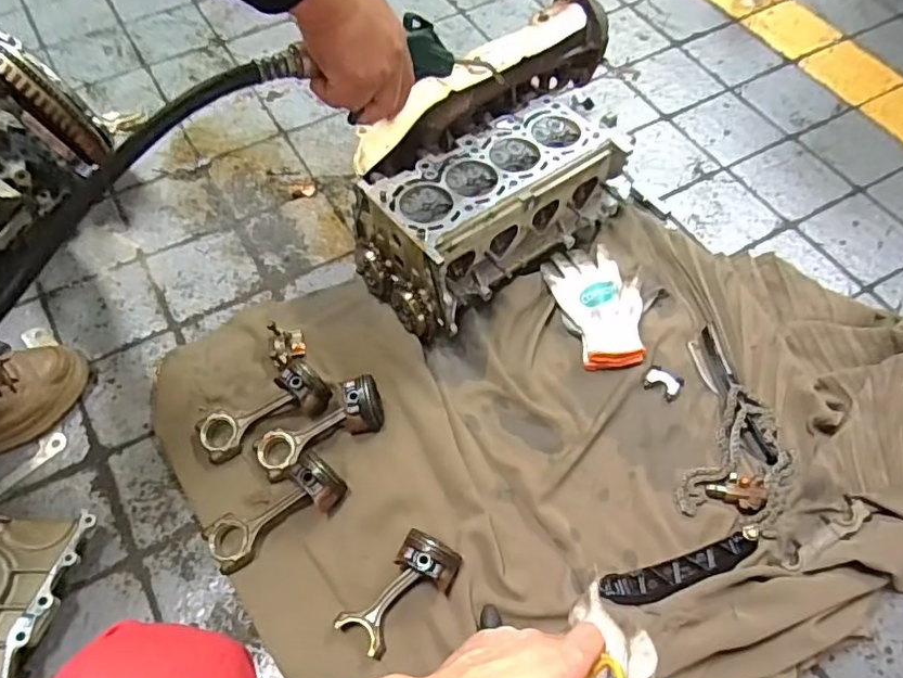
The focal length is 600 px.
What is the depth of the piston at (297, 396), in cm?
80.6
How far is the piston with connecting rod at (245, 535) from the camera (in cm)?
74.6
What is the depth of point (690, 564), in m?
0.72
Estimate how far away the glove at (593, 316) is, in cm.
89.0
